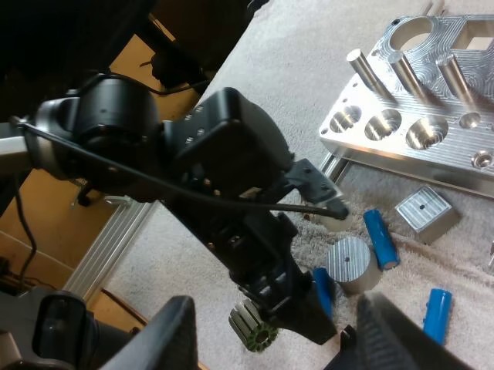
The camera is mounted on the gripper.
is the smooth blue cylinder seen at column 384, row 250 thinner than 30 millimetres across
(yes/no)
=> yes
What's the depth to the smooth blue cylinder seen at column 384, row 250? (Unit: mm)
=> 467 millimetres
